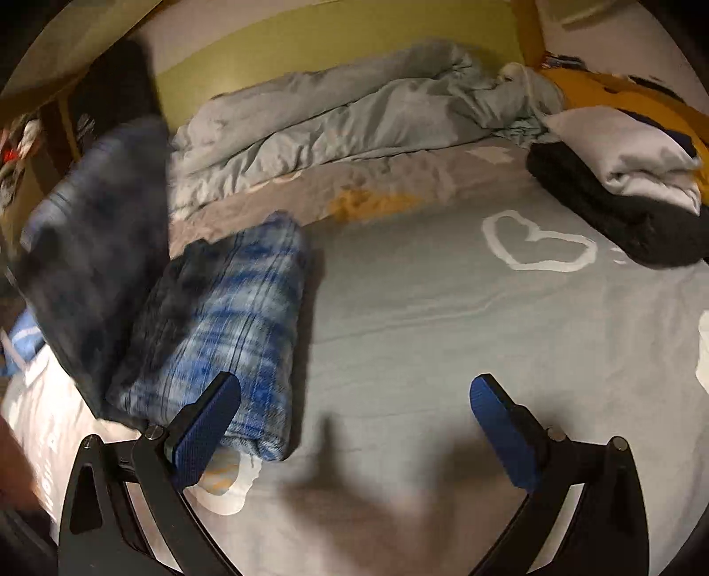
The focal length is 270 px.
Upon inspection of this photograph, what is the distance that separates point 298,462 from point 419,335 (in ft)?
0.439

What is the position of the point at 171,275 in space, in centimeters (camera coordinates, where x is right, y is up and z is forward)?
(-18.4, 2.1, 23.4)

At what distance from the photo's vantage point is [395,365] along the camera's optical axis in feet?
0.653

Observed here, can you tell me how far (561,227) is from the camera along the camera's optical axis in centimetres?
25.8

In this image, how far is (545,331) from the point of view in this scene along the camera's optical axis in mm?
178

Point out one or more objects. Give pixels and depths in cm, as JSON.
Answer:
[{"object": "blue-and-white plaid flannel garment", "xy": [222, 319], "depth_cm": 19.7}, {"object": "grey heart-print bed sheet", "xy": [443, 310], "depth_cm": 22.3}]

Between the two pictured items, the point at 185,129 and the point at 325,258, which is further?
the point at 185,129

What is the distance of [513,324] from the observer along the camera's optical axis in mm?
191

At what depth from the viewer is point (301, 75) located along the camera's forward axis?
528mm

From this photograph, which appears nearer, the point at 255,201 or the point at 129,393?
the point at 129,393

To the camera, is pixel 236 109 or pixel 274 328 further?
pixel 236 109

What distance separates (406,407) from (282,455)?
0.091 m

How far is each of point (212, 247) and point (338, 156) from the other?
0.409 metres

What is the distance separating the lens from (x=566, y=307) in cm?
18.6

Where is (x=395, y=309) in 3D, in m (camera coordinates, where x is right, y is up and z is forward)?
(0.039, -0.012, 0.239)

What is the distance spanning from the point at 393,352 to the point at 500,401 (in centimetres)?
12.7

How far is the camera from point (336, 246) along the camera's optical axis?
0.332 metres

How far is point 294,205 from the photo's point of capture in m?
0.456
